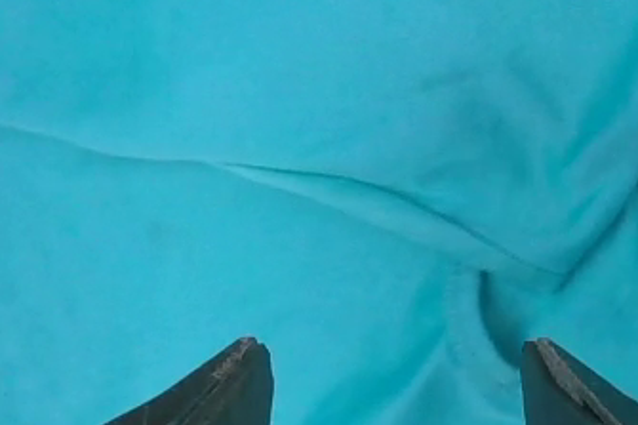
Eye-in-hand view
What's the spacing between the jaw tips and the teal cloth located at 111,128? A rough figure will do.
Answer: About 21 cm straight-line.
